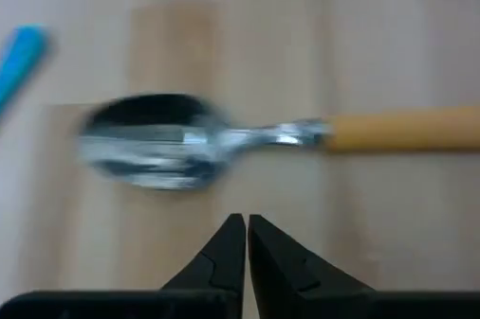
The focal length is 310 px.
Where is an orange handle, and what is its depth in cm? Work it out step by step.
Position in the image: (469, 128)
Edges: (421, 110), (422, 150)
Apparent size = sqrt((422 - 421)^2 + (150 - 110)^2) = 40 px
Physical size: about 1.6 cm
Distance = focal length * physical size / apparent size = 310 * 1.6 / 40 = 12.4 cm
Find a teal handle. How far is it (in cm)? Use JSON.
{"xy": [24, 51], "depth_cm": 14.9}
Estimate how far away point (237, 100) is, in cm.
13.7
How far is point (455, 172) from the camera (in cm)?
12.2
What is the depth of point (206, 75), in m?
0.141
